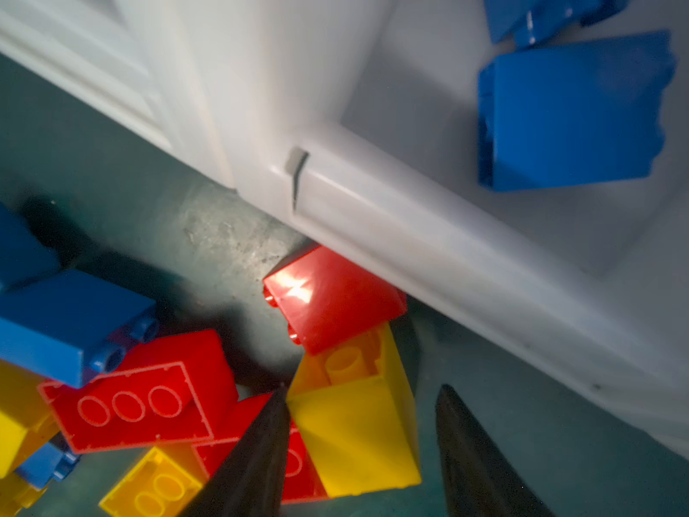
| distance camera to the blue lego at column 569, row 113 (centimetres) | 6.8 |
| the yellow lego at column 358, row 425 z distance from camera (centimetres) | 9.1 |
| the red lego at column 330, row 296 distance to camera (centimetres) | 9.8 |
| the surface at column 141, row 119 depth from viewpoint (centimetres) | 6.9 |
